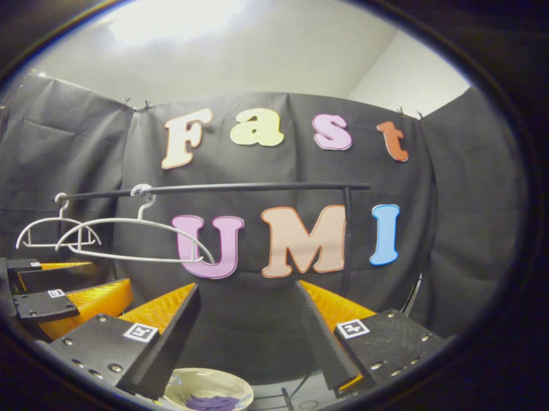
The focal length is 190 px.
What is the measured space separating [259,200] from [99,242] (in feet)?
2.324

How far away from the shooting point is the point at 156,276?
637 mm

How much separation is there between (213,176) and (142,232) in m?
0.448

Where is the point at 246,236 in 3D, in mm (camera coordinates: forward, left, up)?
(695, 106, -135)

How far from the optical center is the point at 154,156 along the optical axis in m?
0.749

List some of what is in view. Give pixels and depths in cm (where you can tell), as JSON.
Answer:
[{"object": "hangers", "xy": [135, 240]}, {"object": "black rail", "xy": [233, 186], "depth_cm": 37.1}, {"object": "purple garment", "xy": [211, 402]}, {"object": "hamper", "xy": [201, 379]}]

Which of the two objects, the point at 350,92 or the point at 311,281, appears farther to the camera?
the point at 350,92

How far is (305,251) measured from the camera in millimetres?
689

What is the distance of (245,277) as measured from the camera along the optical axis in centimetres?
68.2

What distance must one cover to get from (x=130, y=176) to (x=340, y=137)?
104.9 cm

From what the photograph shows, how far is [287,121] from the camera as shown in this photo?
2.635ft

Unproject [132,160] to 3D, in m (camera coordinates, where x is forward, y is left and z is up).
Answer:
(0.708, 0.715, 0.275)

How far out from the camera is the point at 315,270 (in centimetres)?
69.6

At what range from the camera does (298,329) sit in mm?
653

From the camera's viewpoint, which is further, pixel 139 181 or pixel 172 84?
pixel 172 84

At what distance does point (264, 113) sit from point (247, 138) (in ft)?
0.646

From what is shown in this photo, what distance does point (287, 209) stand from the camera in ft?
2.224

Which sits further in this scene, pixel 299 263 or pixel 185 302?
pixel 299 263
